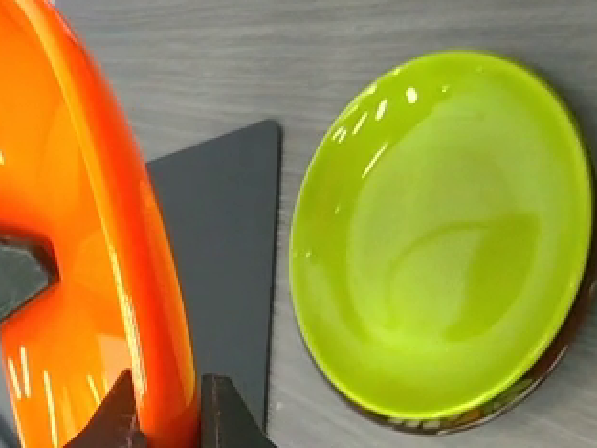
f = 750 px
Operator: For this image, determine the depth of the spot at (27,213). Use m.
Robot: 0.206 m
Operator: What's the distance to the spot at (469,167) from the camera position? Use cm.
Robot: 32.3 cm
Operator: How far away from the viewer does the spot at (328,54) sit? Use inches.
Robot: 16.4 in
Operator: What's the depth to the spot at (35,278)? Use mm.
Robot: 202 mm
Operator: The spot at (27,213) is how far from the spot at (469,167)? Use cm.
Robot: 18.8 cm
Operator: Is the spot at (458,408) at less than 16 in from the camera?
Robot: Yep
